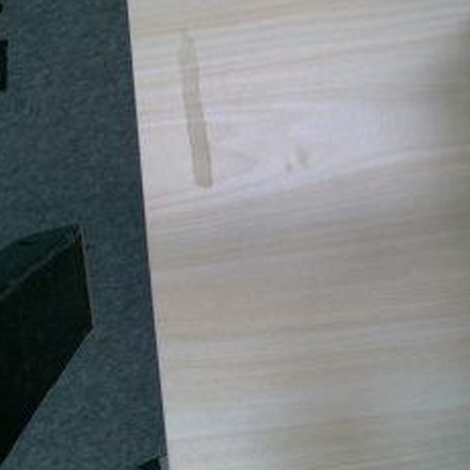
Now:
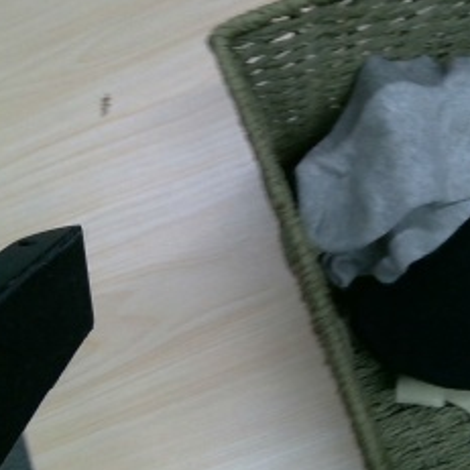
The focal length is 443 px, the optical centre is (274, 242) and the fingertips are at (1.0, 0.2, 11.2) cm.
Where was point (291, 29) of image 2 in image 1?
out of view
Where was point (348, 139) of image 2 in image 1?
out of view
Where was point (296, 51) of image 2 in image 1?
out of view
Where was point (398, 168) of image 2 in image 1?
out of view
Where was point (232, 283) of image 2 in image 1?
[432, 127]
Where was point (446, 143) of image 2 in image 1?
out of view
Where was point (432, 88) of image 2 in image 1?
out of view
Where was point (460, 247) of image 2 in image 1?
out of view
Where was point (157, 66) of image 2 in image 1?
out of view
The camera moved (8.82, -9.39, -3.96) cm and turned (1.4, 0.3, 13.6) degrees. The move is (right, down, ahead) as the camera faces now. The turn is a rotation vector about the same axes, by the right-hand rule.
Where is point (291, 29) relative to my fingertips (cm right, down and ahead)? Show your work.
Match in image 1: out of view, so can't triangulate
Depth by eye: about 16.7 cm
Right of the camera = (x - centre x) * depth / focal length = (291 - 274) * 16.7 / 443 = 0.6 cm
Down from the camera = (y - centre y) * depth / focal length = (29 - 242) * 16.7 / 443 = -8.0 cm
From the fingertips = (right, down, depth) - fingertips = (0.6, -8.0, 16.7) - (1.0, 0.2, 11.2) = (-0.4, -8.2, 5.5) cm
Would the fingertips close on that exact spot? no
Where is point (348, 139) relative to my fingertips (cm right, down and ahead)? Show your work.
Match in image 1: out of view, so can't triangulate
Depth by eye: about 21.3 cm
Right of the camera = (x - centre x) * depth / focal length = (348 - 274) * 21.3 / 443 = 3.6 cm
Down from the camera = (y - centre y) * depth / focal length = (139 - 242) * 21.3 / 443 = -5.0 cm
From the fingertips = (right, down, depth) - fingertips = (3.6, -5.0, 21.3) - (1.0, 0.2, 11.2) = (2.6, -5.2, 10.1) cm
Would the fingertips close on that exact spot? no
